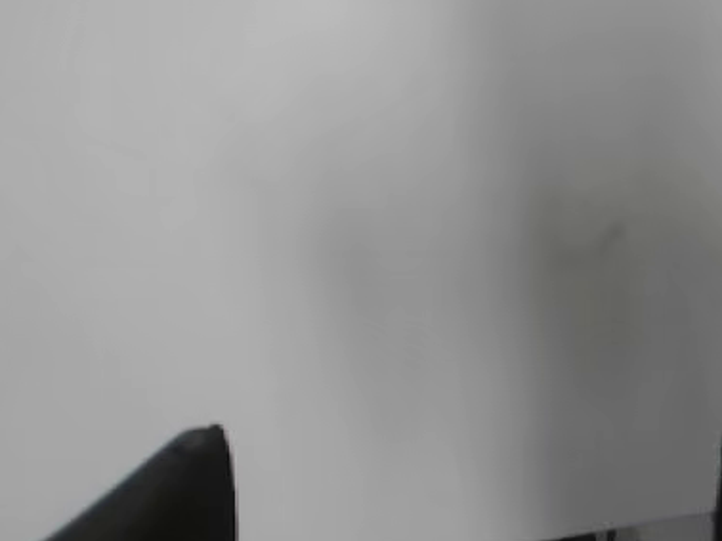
1. I'd like the distance from the camera to the point at column 409, row 473.
Roughly 10.0 in.
2. I'd like the distance from the camera to the point at column 684, row 81.
Roughly 8.5 in.
3. I'd like the distance from the camera to the point at column 140, row 293.
Roughly 9.6 in.
4. I'd like the distance from the camera to the point at column 319, row 461.
Roughly 10.1 in.
